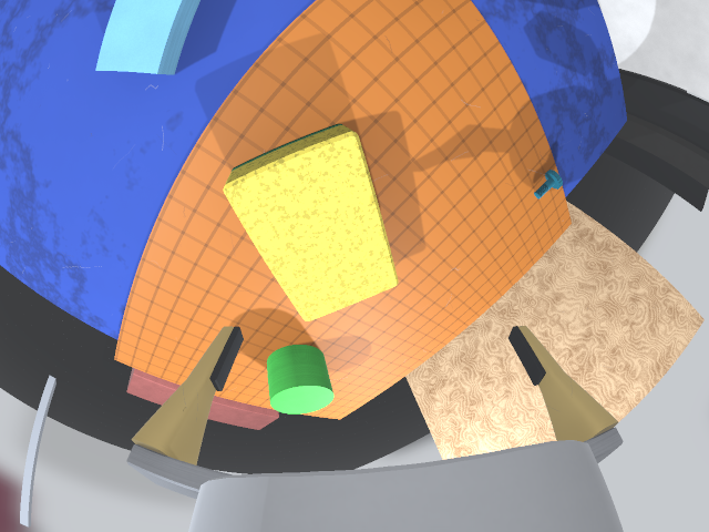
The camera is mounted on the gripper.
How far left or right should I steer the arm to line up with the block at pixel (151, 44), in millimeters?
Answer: 103 left
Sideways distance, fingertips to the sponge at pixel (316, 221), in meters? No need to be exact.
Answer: 0.03 left
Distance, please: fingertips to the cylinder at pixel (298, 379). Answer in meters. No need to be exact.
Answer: 0.16
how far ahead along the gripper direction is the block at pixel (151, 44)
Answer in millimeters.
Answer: 45
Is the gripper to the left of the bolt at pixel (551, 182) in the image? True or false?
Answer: true
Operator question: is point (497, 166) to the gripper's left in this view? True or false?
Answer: false
